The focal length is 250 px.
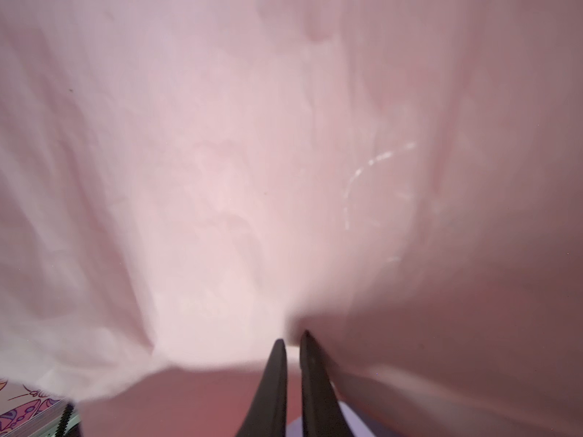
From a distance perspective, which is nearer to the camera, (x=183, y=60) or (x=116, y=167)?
(x=183, y=60)

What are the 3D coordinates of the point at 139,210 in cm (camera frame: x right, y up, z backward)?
(-5.8, 0.3, -9.4)

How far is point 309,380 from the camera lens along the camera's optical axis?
7.3 cm

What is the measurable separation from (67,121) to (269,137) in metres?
0.08

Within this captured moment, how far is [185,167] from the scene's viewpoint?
3.20 inches

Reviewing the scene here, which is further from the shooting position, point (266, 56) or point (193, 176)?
point (193, 176)

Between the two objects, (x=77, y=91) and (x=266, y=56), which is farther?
(x=77, y=91)

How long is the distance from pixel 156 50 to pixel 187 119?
0.02m

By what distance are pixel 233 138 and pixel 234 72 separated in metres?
0.02

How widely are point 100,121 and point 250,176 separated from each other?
0.06 meters

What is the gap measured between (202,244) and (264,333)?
0.155 ft

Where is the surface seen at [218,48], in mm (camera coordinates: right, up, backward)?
(-18, 39, -60)

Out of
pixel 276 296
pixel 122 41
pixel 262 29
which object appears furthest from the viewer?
pixel 276 296

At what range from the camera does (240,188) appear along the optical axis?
7.7 centimetres

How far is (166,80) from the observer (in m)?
0.07

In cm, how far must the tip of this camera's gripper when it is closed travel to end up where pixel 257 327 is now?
2.1

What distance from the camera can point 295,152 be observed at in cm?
6.4

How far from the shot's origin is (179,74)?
69 mm

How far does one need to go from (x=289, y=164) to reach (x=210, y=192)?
3.1 centimetres

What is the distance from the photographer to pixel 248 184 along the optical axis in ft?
0.24

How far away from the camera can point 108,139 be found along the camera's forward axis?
0.287ft

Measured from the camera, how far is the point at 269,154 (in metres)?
0.07

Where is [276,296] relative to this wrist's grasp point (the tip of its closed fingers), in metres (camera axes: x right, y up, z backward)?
(-0.006, 0.019, -0.005)

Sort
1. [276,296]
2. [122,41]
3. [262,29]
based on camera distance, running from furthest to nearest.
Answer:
[276,296] → [122,41] → [262,29]

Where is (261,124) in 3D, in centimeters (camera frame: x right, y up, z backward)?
(-0.8, 2.3, -6.4)
